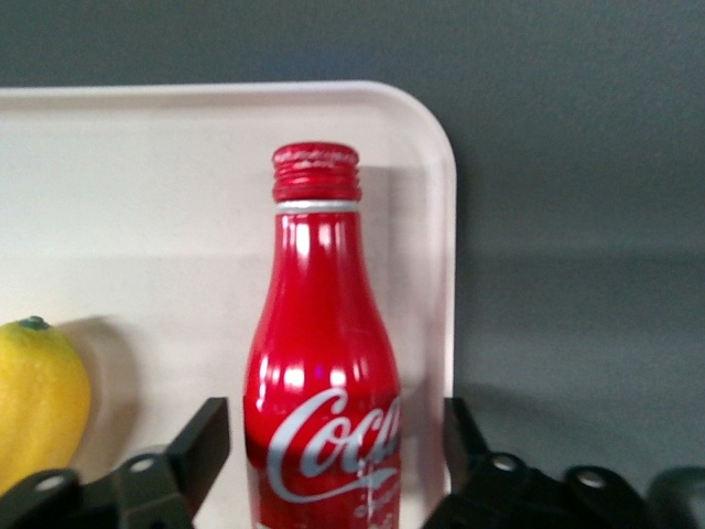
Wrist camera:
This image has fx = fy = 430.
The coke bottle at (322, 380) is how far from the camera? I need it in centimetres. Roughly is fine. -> About 12 centimetres.
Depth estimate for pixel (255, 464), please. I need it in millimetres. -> About 126 millimetres.
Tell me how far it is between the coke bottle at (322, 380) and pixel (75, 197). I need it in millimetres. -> About 134 millimetres.
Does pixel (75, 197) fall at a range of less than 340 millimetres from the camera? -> Yes.
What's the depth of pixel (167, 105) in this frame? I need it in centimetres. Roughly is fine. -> About 17 centimetres.
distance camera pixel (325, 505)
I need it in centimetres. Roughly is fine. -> About 12 centimetres.
